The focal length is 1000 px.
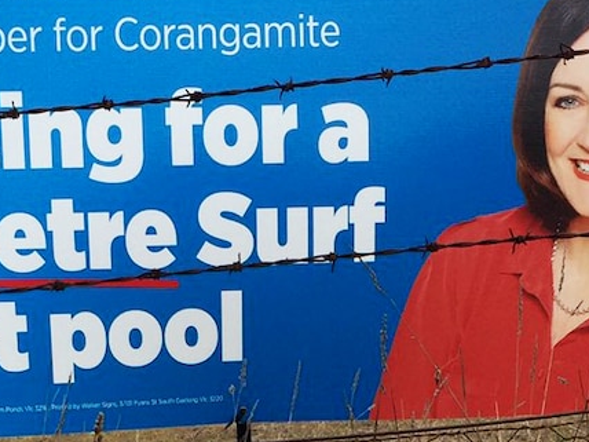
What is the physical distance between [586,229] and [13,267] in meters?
2.13

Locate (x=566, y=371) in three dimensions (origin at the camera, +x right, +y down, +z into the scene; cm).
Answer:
(102, 56, 390)

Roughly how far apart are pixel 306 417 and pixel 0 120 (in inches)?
61.5

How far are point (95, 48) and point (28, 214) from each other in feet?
2.09

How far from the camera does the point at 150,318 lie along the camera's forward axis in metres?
3.65

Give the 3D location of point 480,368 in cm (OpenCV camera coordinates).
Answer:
(71, 56, 394)

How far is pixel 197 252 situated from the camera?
364 centimetres

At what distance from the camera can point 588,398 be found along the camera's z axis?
3810mm

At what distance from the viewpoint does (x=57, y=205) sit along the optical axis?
11.6 ft

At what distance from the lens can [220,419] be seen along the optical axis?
3.71 meters

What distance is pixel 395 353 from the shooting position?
384cm

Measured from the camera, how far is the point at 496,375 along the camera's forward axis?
12.9 ft

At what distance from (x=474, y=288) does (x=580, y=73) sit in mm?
896

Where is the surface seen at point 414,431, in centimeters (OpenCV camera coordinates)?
(30, 53, 256)

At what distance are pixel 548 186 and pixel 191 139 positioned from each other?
133 centimetres

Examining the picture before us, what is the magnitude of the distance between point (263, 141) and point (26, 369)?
1196 mm

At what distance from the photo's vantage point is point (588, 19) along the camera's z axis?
3696mm

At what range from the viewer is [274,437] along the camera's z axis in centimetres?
617
